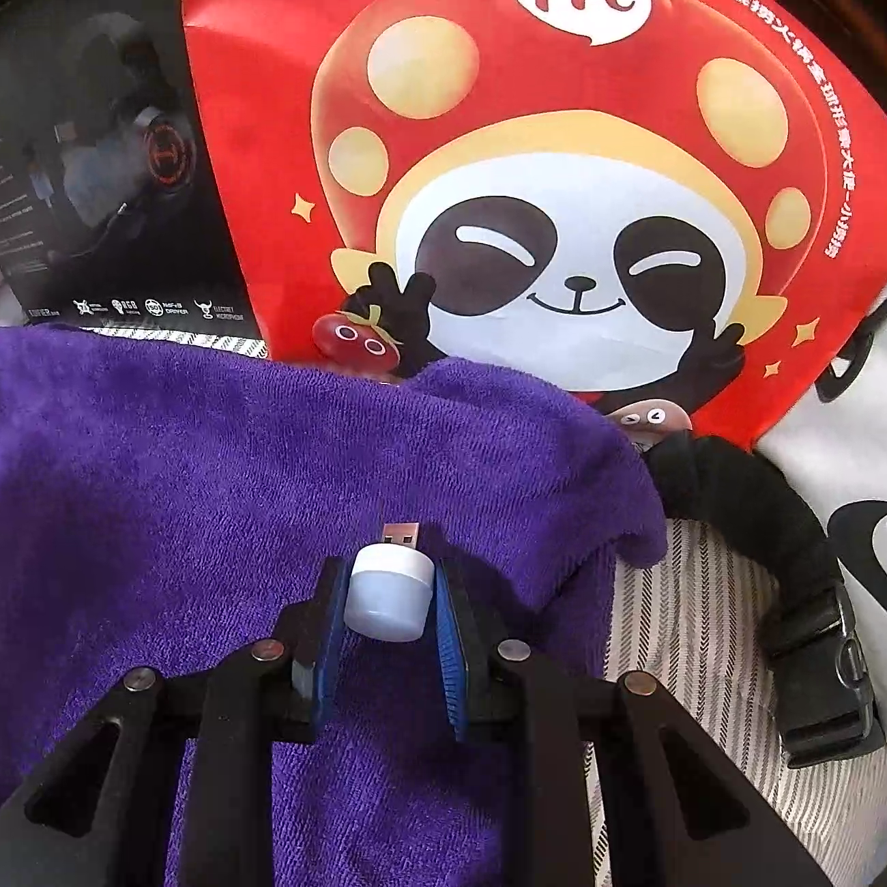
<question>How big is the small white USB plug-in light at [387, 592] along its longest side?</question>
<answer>1.4 inches</answer>
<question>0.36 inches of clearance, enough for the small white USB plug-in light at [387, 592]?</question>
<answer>no</answer>
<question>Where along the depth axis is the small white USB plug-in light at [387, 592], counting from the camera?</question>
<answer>4.2 inches</answer>
